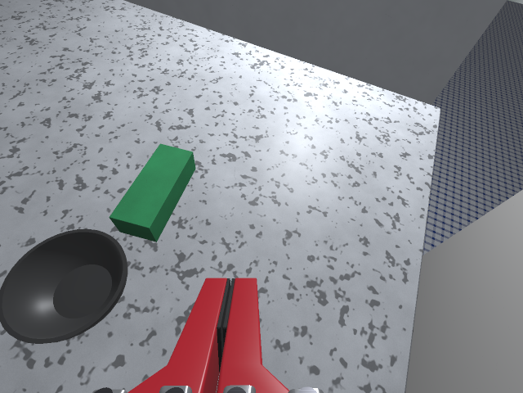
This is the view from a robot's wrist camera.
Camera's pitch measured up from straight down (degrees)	36 degrees
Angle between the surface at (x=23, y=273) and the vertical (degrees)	17 degrees
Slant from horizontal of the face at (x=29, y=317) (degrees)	58 degrees
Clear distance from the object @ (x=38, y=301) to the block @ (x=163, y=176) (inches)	0.6 inches
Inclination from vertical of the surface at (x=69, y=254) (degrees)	37 degrees
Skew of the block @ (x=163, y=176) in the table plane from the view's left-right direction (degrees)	76 degrees
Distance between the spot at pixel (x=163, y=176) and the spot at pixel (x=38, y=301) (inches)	5.9 inches
